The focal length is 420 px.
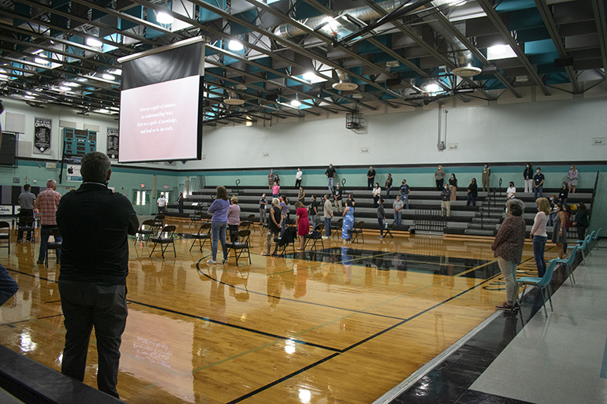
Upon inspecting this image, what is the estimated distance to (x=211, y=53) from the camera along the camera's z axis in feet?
44.5

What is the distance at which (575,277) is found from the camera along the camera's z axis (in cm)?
821

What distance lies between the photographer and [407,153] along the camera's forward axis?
838 inches

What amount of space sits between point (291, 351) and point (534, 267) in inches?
296

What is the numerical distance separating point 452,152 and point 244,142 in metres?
13.4

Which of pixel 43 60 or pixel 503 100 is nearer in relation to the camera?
pixel 43 60

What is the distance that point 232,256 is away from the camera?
34.0ft

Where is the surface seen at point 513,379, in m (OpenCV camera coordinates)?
(1.63, 1.38, 3.25)

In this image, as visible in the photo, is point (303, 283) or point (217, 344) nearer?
point (217, 344)

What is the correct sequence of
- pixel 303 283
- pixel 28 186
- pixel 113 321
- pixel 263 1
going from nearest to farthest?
pixel 113 321 → pixel 303 283 → pixel 263 1 → pixel 28 186

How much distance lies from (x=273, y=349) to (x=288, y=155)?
21929 millimetres

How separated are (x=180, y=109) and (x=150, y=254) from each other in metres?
5.19

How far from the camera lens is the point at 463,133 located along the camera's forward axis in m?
19.7

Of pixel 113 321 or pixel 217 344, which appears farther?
pixel 217 344

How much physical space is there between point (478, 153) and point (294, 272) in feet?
46.6

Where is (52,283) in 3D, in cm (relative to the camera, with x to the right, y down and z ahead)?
(-393, 128, 659)

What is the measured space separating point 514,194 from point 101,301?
1795cm

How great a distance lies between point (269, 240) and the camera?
35.0 ft

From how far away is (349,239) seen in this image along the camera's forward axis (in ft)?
47.6

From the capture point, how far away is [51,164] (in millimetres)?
24141

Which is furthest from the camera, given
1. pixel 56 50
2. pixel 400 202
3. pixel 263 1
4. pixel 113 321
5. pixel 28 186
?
pixel 400 202

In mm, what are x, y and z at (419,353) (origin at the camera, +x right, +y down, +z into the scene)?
(1109, 1444, 4012)

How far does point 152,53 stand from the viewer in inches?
261
